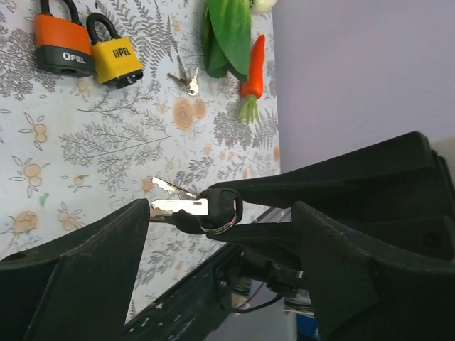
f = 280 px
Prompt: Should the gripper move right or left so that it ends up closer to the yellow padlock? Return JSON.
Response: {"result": "left"}

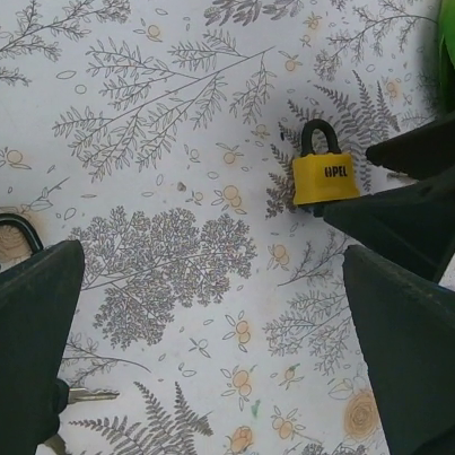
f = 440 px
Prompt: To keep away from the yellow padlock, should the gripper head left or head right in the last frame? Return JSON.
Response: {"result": "left"}

